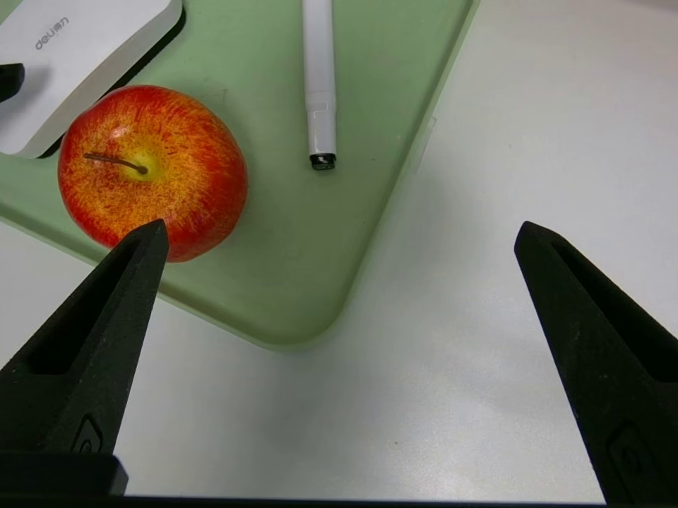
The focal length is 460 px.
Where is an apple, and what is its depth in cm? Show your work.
Position in the image: (150, 159)
Opposite edges: (60, 150), (246, 193)
Size in pixels = √((246 - 60)² + (193 - 150)²) = 191 px
Real size ≈ 7.8 cm
Distance = focal length · real size / size in pixels = 460 · 7.8 / 191 = 18.8 cm
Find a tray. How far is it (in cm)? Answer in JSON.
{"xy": [266, 286], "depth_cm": 24.1}
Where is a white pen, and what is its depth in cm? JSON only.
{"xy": [323, 43], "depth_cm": 22.9}
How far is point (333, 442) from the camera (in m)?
0.231
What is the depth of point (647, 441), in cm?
6.7
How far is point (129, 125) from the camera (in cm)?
18.4
